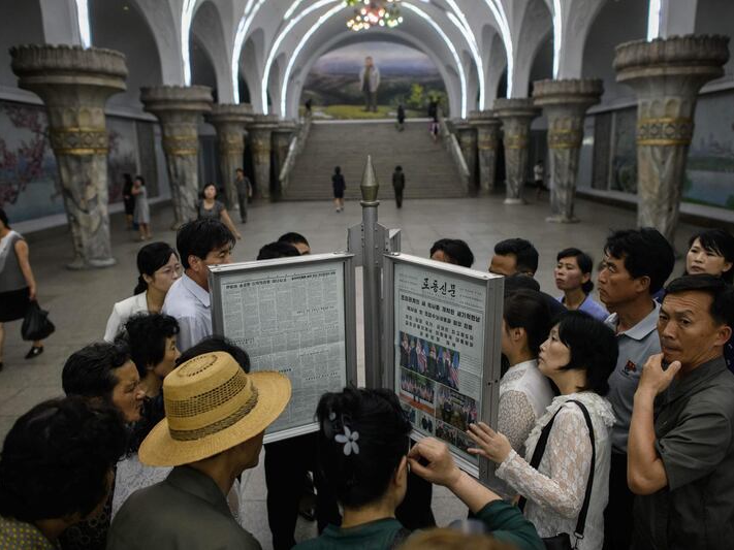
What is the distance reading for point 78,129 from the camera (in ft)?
29.2

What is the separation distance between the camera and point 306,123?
2730 cm

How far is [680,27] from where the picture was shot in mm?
7934

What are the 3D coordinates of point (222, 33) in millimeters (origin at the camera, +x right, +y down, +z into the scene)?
(-4298, -7193, 16526)

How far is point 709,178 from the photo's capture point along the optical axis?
42.2 feet

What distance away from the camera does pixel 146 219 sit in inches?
483

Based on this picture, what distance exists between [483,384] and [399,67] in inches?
1559

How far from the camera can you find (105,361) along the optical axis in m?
1.97

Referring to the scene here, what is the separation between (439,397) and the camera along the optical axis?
199 cm

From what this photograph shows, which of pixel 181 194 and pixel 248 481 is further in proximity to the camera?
pixel 181 194

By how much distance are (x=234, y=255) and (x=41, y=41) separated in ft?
26.4

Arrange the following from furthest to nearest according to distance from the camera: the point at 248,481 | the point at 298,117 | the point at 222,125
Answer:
the point at 298,117 → the point at 222,125 → the point at 248,481

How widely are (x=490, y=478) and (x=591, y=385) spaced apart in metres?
0.46

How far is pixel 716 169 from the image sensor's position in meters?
12.6

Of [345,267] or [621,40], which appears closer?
[345,267]

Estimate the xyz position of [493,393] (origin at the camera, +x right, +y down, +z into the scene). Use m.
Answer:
(0.41, 0.39, 1.79)

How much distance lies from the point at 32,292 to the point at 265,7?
57.6ft

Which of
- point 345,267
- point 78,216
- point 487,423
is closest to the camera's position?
point 487,423

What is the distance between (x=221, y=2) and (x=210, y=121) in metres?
3.44

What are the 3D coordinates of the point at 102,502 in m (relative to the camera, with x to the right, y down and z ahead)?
(-0.75, 0.64, 1.58)

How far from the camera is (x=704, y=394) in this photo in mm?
1670

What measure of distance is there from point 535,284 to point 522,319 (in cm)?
76
